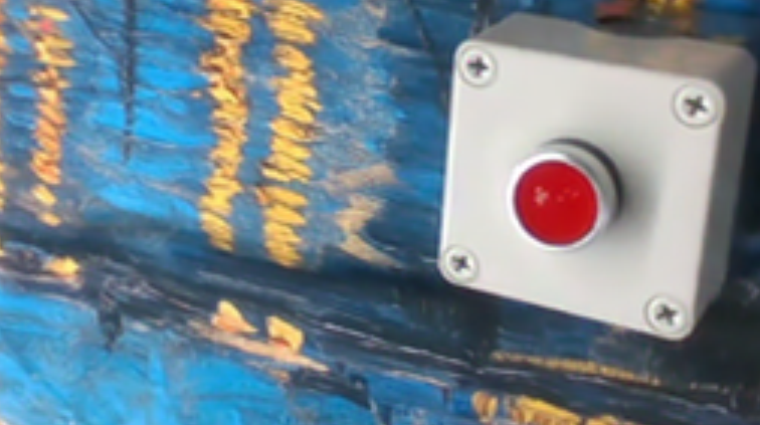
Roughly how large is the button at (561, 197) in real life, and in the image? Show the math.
Real size: about 2.8 cm
Opposite edges: (526, 233), (598, 161)
Apparent size = sqrt((598 - 526)^2 + (233 - 161)^2) = 102 px
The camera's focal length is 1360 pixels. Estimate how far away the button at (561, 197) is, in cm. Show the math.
Distance from the camera = focal length * real size / apparent size = 1360 * 2.8 / 102 = 37.3 cm
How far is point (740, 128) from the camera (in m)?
0.378
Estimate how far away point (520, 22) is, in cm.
40.1
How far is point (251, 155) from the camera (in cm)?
52.5
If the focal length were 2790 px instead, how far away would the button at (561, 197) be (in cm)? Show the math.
Distance from the camera = focal length * real size / apparent size = 2790 * 2.8 / 102 = 76.6 cm
